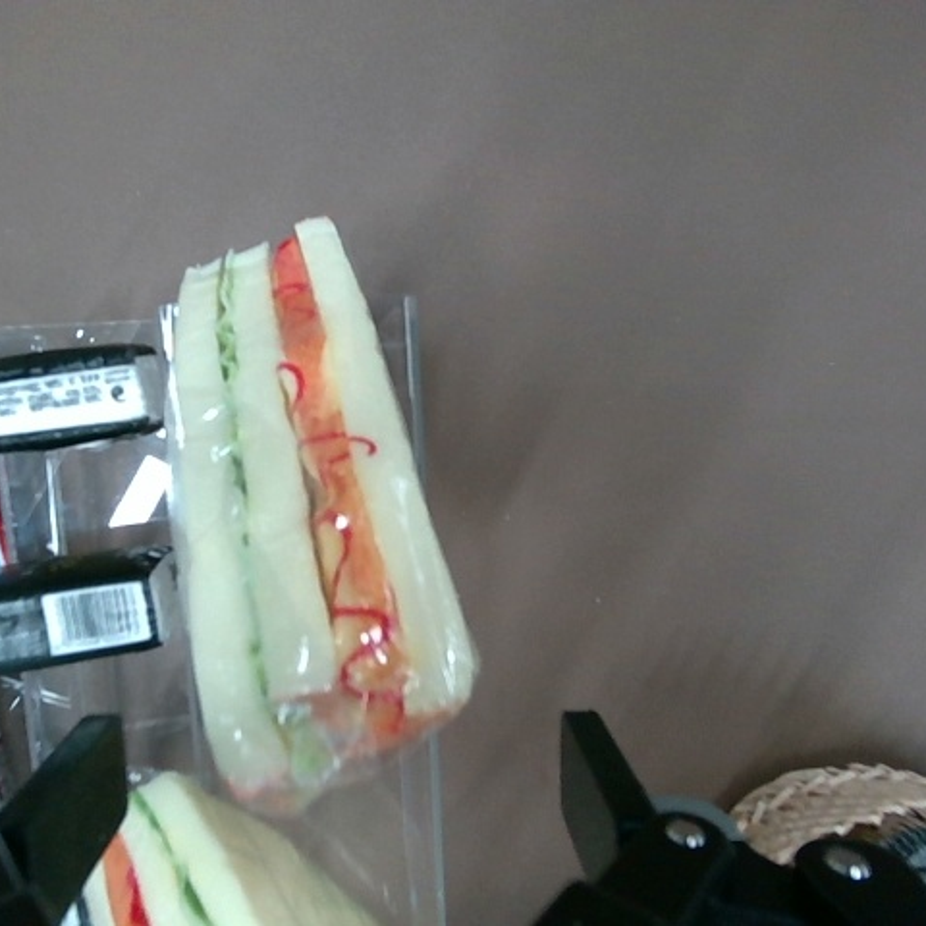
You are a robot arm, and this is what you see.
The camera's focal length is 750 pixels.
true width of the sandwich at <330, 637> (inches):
2.2
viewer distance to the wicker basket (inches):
13.8
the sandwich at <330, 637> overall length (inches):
5.7
